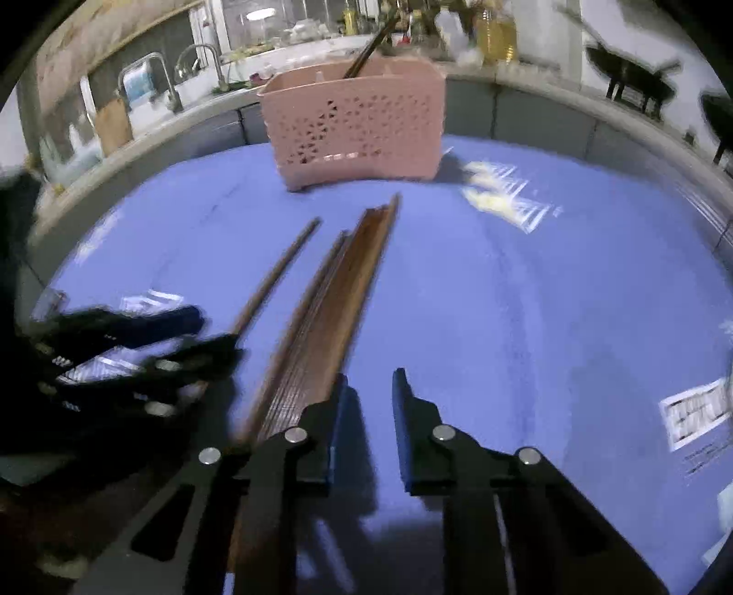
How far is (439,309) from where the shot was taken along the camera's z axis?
14.7 centimetres

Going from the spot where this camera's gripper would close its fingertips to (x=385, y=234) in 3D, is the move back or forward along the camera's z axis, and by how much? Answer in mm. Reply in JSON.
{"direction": "forward", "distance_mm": 56}

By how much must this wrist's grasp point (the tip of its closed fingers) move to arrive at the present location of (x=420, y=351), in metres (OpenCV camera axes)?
(0.024, -0.018, 0.004)

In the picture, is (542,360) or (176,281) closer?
(542,360)

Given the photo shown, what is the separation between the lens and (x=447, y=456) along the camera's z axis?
70 mm

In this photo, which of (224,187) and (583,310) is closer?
(583,310)

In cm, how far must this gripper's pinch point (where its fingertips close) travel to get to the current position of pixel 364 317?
3.9

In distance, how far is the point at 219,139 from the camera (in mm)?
549

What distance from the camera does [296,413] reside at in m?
0.120

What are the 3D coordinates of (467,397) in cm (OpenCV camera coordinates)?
(4.5, 3.8, 11.7)

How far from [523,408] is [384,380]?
6.7cm

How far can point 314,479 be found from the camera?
6.4 cm

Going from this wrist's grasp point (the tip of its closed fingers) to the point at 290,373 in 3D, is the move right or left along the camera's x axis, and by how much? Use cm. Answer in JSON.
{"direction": "left", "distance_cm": 3.9}

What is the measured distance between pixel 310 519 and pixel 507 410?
0.319ft

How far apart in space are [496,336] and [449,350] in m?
0.027

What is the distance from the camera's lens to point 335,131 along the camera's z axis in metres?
0.200

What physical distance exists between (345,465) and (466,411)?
57mm

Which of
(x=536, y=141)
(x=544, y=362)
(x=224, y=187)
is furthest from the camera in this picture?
(x=536, y=141)

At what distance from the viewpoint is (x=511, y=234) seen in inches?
7.04

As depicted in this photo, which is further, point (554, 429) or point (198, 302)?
point (198, 302)

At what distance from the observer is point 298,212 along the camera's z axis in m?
0.220

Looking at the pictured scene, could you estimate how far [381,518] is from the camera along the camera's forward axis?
0.090 m

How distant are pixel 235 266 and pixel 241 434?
121mm

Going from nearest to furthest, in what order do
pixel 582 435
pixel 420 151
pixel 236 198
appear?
pixel 582 435 < pixel 420 151 < pixel 236 198

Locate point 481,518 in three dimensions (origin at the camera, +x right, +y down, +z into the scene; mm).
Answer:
(25, 45, 46)

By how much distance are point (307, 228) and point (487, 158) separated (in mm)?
234

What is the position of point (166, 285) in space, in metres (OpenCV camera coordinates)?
(-0.162, -0.022, 0.186)
